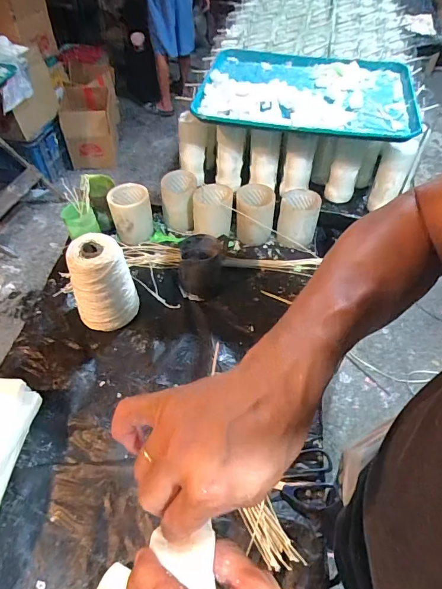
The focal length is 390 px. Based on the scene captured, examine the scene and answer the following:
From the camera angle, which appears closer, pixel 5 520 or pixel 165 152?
pixel 5 520

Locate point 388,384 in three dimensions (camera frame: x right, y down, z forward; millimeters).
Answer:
(653, 350, 1527)

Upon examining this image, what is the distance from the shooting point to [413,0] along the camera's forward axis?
1.834 metres

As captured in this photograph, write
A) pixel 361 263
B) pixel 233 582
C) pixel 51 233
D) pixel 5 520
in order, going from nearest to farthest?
pixel 233 582
pixel 361 263
pixel 5 520
pixel 51 233

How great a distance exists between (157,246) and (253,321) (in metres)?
0.304

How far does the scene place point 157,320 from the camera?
81.6cm

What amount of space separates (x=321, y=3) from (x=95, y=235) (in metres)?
1.229

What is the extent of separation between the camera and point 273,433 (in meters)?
0.239

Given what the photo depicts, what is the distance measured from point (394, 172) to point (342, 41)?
534 mm

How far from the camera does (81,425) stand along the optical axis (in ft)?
2.199

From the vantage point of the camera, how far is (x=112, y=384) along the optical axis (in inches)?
28.21

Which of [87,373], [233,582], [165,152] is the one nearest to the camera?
[233,582]

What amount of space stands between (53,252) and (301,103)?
1.761 meters

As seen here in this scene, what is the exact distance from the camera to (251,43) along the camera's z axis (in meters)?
1.204

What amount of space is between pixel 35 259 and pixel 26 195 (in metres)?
0.493

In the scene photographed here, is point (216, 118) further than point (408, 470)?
Yes

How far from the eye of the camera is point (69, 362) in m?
0.758

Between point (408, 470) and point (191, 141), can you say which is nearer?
point (408, 470)

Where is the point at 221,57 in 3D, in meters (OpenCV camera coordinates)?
(0.002, -0.594, 0.979)

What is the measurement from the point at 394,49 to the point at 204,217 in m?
0.732

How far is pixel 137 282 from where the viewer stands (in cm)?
87.0

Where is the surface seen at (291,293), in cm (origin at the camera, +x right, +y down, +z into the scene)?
(15.2, -0.2, 84.6)

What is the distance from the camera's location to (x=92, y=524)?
1.910ft
